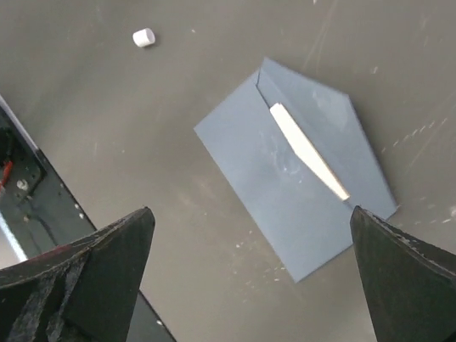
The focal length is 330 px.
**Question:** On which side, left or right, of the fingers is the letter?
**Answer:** right

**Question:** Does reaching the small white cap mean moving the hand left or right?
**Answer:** left

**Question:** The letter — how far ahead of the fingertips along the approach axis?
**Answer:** 176 millimetres

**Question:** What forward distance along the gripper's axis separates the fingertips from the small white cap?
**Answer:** 340 millimetres

